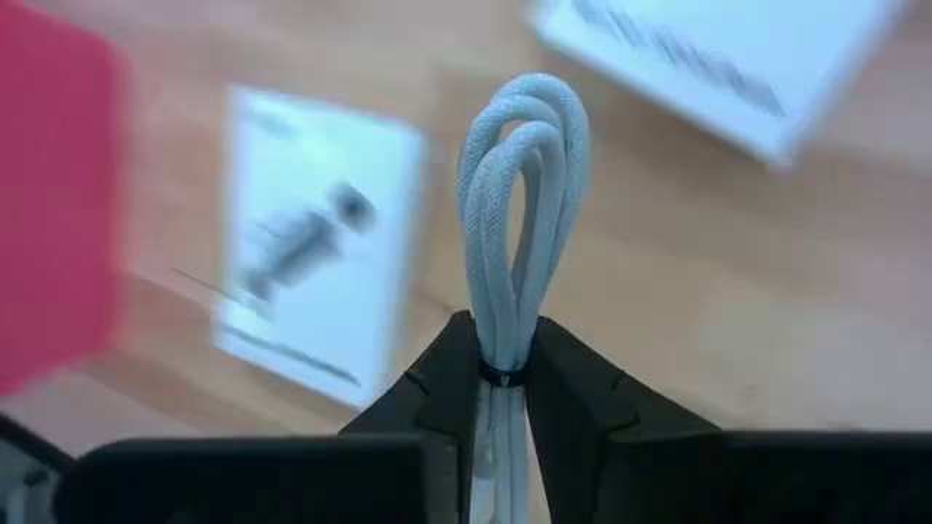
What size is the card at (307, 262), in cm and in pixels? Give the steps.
Actual size ≈ 12.1 cm
Endpoints: (291, 379), (331, 105)
Size in pixels = √((331 - 291)² + (379 - 105)²) = 277 px
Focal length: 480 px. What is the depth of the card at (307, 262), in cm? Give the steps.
Distance = focal length × actual size / size in pixels = 480 × 12.1 / 277 = 21.0 cm
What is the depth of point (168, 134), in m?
0.241
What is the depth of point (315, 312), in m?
0.204
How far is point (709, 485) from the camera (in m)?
0.042
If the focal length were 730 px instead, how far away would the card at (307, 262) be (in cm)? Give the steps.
Distance = focal length × actual size / size in pixels = 730 × 12.1 / 277 = 31.9 cm
